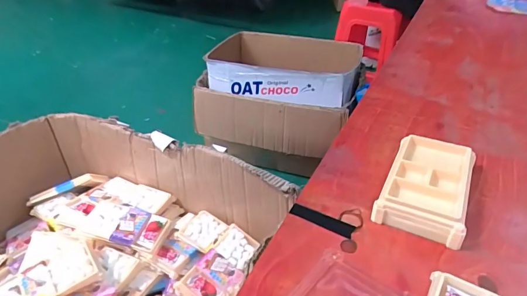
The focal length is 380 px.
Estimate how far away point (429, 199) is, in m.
0.382
